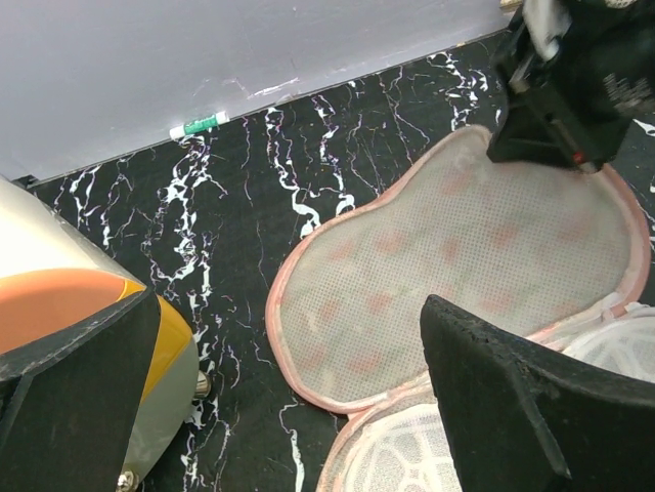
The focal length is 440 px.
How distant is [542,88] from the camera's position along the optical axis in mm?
258

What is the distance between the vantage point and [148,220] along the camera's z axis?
1.653 feet

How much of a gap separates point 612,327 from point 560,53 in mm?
197

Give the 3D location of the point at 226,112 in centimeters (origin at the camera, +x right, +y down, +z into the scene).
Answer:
(-13.2, -17.4, 57.1)

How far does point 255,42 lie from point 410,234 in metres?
0.301

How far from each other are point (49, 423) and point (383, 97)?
50.3cm

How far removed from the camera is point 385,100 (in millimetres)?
520

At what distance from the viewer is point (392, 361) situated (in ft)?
1.194

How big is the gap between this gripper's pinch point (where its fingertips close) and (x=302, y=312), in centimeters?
25.8

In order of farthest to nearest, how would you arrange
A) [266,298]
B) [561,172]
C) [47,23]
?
[47,23] > [266,298] > [561,172]

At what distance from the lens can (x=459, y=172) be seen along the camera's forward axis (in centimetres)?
38.5

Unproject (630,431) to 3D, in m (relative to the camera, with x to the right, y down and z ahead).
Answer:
(0.039, 0.024, 0.059)

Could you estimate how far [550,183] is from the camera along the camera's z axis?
0.360m

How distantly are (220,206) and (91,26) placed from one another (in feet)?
0.791

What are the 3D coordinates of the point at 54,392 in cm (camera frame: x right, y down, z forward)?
(-5.4, 2.9, 8.2)

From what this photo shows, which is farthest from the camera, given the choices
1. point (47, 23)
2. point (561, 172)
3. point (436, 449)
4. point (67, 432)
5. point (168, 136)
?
point (168, 136)

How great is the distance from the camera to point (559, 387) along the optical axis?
7.5 centimetres

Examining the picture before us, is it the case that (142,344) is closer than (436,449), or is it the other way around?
(142,344)

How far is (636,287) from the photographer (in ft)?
1.104

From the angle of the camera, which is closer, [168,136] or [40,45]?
[40,45]

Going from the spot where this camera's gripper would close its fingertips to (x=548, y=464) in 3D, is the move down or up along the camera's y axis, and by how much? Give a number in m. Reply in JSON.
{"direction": "down", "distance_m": 0.017}

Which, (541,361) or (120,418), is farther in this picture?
(120,418)

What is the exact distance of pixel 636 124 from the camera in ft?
1.418

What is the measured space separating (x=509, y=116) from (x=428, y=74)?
23.8 cm

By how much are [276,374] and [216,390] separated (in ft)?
0.185

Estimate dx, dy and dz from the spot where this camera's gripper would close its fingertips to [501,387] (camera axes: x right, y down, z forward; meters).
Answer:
(0.049, 0.009, -0.055)

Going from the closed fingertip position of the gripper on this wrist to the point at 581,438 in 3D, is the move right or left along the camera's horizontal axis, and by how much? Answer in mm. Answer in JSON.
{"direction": "right", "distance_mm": 52}
